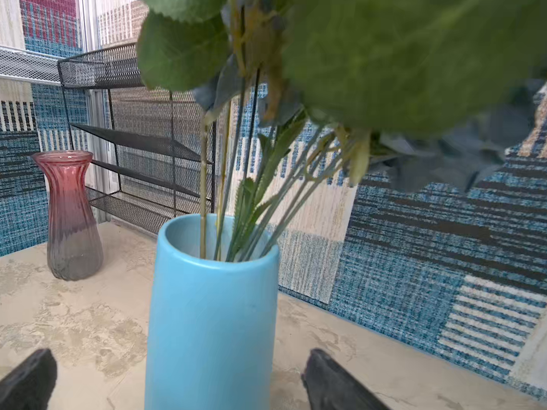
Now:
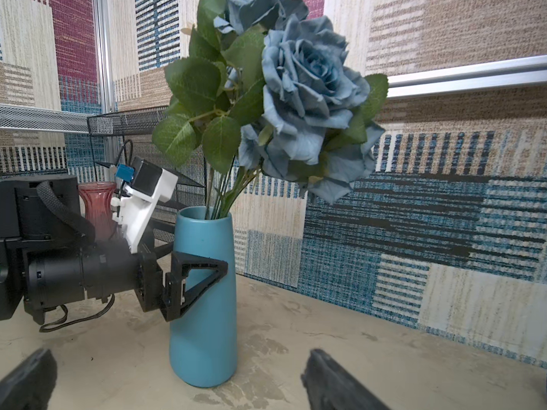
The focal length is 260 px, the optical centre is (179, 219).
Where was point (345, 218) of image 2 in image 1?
[414, 220]
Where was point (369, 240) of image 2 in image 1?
[449, 253]
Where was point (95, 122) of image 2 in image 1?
[71, 69]
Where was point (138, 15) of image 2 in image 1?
out of view
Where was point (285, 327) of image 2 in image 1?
hidden
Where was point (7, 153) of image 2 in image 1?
out of view
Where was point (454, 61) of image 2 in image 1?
out of view
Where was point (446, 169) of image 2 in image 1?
out of view
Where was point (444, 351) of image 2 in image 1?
out of view
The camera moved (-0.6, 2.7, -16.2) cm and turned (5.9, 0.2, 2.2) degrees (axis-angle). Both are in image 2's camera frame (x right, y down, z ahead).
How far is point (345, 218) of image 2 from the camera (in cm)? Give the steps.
In image 1: (414, 220)
Lens distortion: small
Corrected for the turn = (414, 220) rotated by (-5.9, -0.2, -2.2) degrees = (414, 238)
Shift in x = 414 - 345 = 69 px
Pixels from centre = 414 - 179 = 235 px
Depth = (focal length * move right - pixels from centre * move ahead) / shift = (260 * (-0.6) - 235 * (-16.2)) / 69 = (-156 - (-3807)) / 69 = 3651 / 69 = 52.9 cm
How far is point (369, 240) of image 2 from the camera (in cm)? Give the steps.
In image 1: (449, 253)
Lens distortion: small
Corrected for the turn = (449, 253) rotated by (-5.9, -0.2, -2.2) degrees = (453, 270)
Shift in x = 453 - 369 = 84 px
Pixels from centre = 453 - 179 = 274 px
Depth = (focal length * move right - pixels from centre * move ahead) / shift = (260 * (-0.6) - 274 * (-16.2)) / 84 = (-156 - (-4438.8)) / 84 = 4282.8 / 84 = 51.0 cm
